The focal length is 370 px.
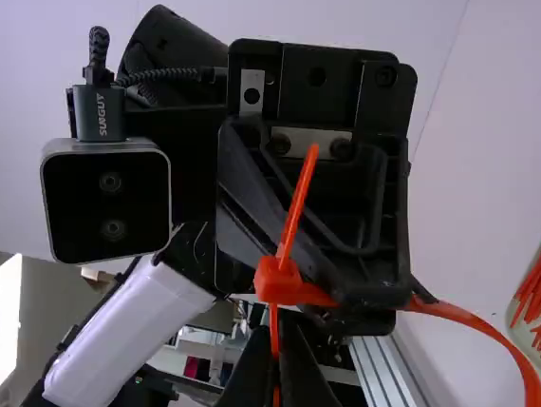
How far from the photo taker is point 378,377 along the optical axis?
0.652m

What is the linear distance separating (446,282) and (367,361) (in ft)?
0.766

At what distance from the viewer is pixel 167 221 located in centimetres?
14.3

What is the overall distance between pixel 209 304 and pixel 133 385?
0.168 m

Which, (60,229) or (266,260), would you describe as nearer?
(266,260)

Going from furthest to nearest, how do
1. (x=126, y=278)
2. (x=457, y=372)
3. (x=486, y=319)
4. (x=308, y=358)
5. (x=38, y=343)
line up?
(x=38, y=343), (x=457, y=372), (x=486, y=319), (x=126, y=278), (x=308, y=358)

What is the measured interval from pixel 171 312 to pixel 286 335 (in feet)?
0.700

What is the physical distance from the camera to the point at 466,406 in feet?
1.574

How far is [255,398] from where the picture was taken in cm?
5.9

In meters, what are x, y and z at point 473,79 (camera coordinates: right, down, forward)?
(0.348, -0.213, 0.632)

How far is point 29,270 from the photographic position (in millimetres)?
2820

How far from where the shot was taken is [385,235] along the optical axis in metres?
0.095

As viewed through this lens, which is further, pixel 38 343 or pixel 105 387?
pixel 38 343

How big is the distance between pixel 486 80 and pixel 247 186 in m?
0.631

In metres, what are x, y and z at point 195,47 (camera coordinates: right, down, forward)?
(-0.040, -0.083, 0.199)

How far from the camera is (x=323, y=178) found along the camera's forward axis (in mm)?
124

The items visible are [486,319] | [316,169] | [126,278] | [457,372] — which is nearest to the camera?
[316,169]

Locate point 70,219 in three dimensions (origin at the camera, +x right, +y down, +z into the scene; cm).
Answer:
(-6.8, 0.5, 12.7)

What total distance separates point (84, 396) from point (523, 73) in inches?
25.54

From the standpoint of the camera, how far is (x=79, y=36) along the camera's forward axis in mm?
709

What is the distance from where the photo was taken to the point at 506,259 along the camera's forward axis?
1.539 ft

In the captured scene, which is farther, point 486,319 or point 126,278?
point 486,319

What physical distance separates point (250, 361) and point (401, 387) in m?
0.602
